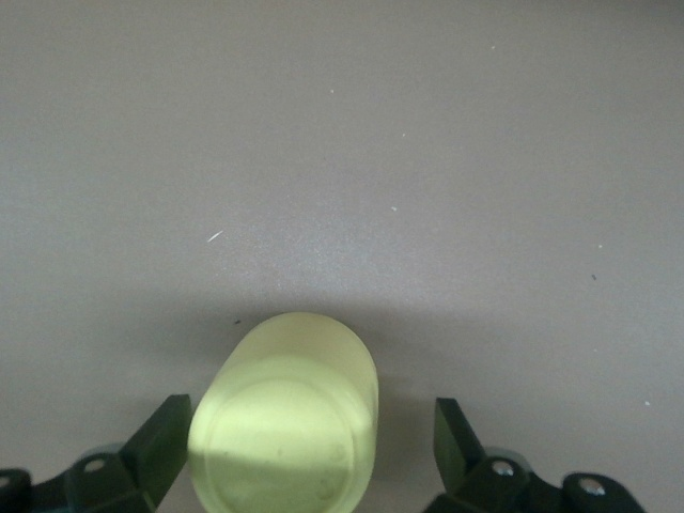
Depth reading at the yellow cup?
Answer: 11.8cm.
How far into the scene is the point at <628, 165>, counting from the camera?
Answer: 21.7cm.
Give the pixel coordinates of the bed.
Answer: No bed in this image.
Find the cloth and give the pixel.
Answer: No cloth in view.
